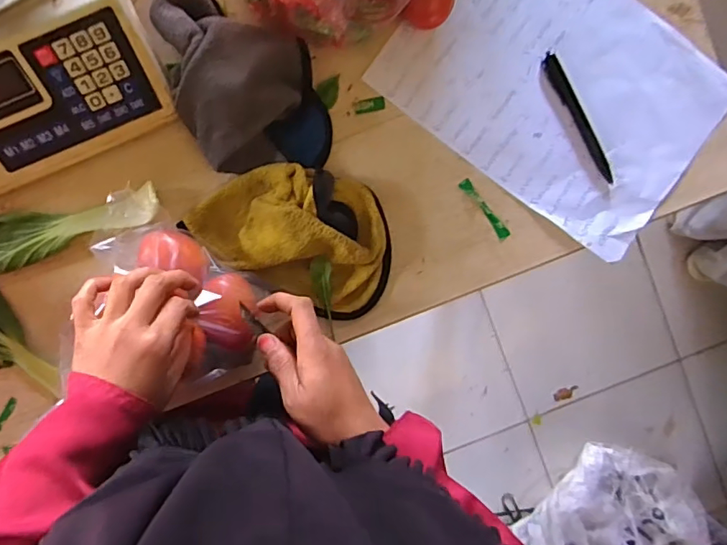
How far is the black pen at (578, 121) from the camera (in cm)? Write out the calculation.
Opposite edges: (545, 55), (611, 184)
Real span across the view: about 13.5 cm
Span in the image = sqrt((611 - 545)^2 + (184 - 55)^2) = 145 px
Focal length: about 510 px
Distance = focal length * real span / span in the image = 510 * 13.5 / 145 = 47.5 cm
